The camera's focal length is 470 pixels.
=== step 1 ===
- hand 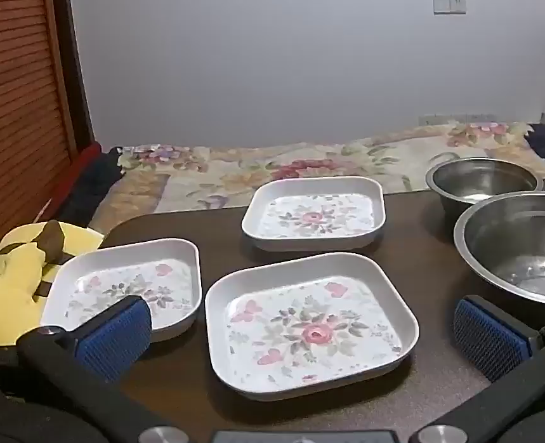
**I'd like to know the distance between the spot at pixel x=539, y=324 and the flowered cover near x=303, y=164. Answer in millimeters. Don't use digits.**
one thousand one hundred ninety-eight millimetres

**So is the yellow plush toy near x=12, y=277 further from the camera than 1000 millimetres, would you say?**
no

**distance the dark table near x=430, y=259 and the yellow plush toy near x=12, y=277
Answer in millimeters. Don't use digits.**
five hundred twenty-seven millimetres

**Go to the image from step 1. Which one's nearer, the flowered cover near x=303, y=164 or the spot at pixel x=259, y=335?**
the spot at pixel x=259, y=335

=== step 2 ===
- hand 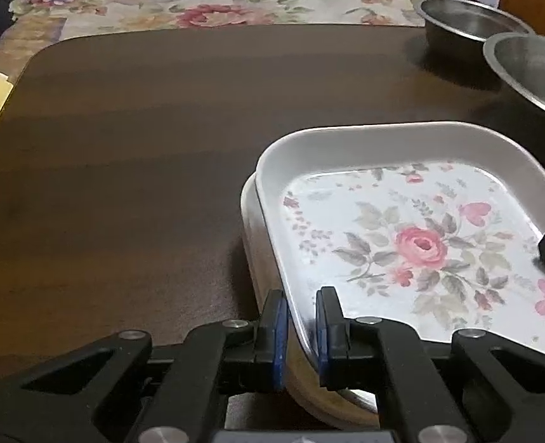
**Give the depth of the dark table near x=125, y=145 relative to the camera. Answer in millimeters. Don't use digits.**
two hundred ninety-eight millimetres

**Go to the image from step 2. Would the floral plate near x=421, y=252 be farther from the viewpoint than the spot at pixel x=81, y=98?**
no

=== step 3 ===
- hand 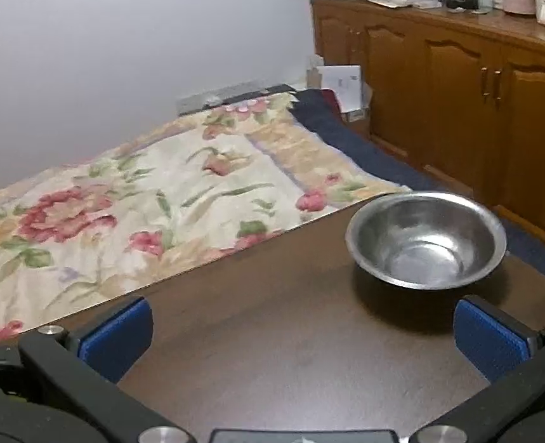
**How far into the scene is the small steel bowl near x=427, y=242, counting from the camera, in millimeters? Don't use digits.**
four hundred seventeen millimetres

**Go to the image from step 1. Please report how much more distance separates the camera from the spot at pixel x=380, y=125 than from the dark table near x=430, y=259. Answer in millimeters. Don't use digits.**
one thousand eight hundred seventy-four millimetres

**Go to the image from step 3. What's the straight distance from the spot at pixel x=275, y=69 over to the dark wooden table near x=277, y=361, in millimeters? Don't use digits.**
two thousand one hundred twenty-three millimetres

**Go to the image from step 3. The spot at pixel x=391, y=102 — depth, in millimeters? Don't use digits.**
one thousand eight hundred ninety-five millimetres

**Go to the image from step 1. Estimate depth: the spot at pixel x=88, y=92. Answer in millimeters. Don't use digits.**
two thousand three hundred twenty-nine millimetres

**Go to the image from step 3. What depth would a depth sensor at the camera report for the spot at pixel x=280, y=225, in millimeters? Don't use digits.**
nine hundred fifty-nine millimetres

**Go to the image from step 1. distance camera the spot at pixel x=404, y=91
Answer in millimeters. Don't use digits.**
two thousand two hundred nineteen millimetres

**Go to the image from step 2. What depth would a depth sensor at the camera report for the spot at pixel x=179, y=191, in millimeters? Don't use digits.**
two hundred sixty-nine millimetres

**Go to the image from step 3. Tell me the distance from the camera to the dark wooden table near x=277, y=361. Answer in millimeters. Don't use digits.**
three hundred thirty-eight millimetres

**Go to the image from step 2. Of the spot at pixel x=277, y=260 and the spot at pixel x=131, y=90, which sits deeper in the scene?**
the spot at pixel x=131, y=90

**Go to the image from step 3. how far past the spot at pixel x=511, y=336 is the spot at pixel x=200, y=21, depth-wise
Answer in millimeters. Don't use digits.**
one thousand nine hundred eight millimetres

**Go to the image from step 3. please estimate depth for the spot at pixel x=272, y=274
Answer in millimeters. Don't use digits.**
four hundred sixteen millimetres

